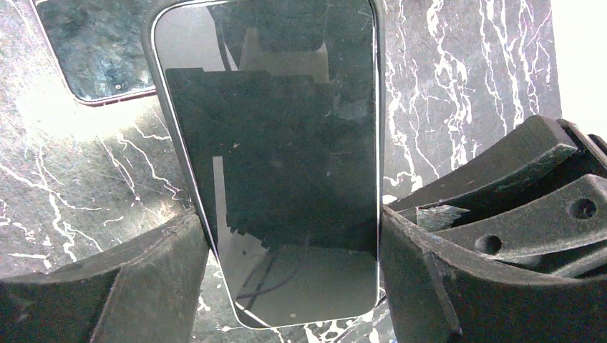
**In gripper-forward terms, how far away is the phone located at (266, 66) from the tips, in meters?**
0.006 m.

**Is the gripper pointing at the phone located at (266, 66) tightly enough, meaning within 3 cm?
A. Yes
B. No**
B. No

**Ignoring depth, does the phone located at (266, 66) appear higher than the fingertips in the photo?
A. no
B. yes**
B. yes

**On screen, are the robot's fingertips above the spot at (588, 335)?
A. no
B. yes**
B. yes

